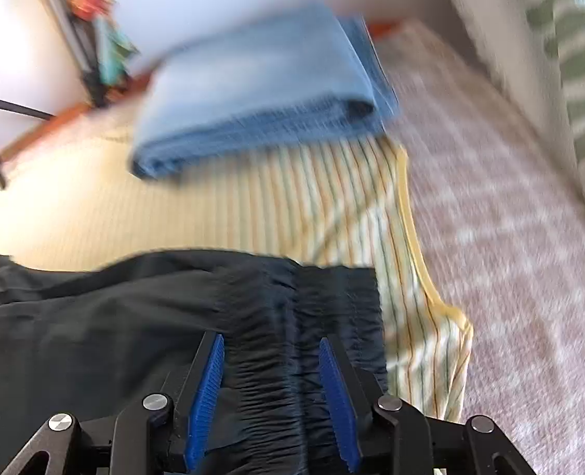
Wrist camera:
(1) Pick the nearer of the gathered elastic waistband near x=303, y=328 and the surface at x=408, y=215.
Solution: the gathered elastic waistband near x=303, y=328
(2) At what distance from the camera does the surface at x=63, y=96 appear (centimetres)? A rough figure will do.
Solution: 41 centimetres
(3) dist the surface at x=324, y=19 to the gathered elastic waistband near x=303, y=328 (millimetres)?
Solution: 342 millimetres
